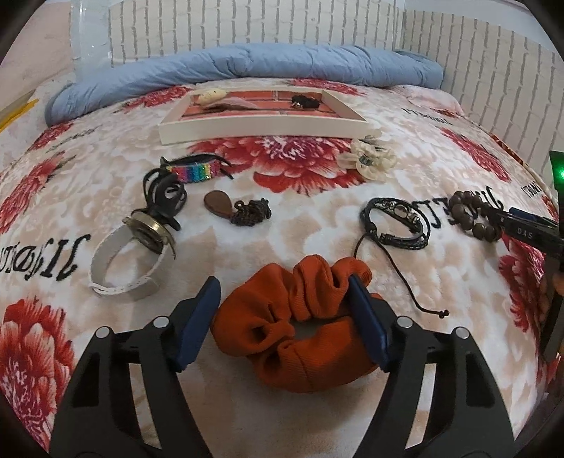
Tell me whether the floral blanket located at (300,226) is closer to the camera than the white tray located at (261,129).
yes
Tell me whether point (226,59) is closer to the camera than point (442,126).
no
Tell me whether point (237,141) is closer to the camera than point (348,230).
no
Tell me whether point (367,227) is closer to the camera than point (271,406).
no
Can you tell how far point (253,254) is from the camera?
16.1 centimeters
